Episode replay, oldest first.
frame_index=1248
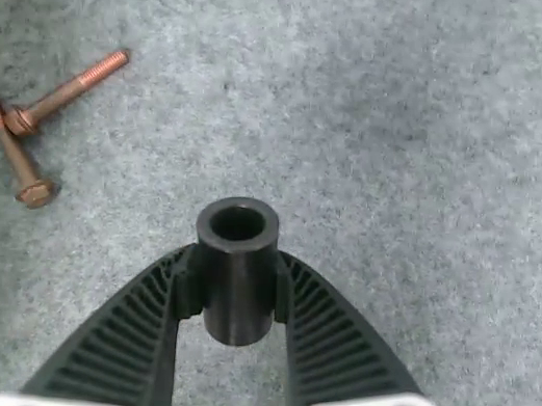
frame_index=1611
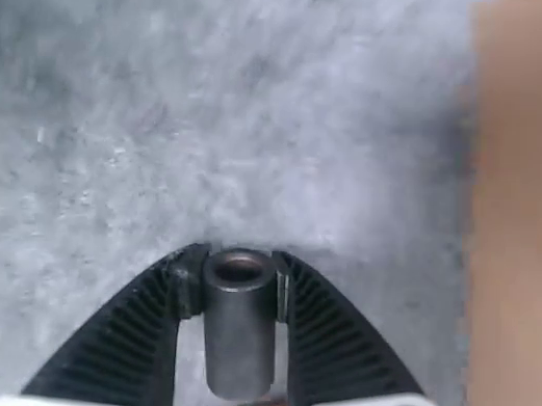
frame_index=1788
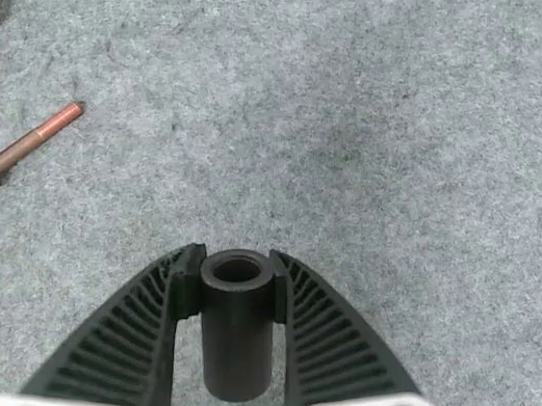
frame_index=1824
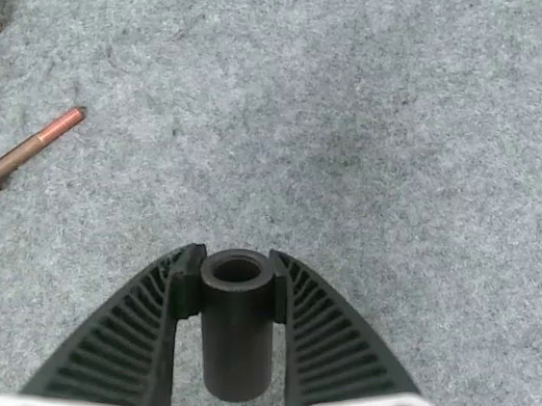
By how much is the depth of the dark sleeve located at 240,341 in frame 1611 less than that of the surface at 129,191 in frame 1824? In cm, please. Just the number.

16.7

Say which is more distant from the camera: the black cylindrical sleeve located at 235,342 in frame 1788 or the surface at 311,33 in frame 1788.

surface at 311,33 in frame 1788

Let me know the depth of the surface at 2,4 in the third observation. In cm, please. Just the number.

30.7

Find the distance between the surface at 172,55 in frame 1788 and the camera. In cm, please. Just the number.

30.0

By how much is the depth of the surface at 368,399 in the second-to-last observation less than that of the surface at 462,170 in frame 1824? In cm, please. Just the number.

20.7

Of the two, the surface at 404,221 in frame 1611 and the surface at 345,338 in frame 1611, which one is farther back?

surface at 404,221 in frame 1611

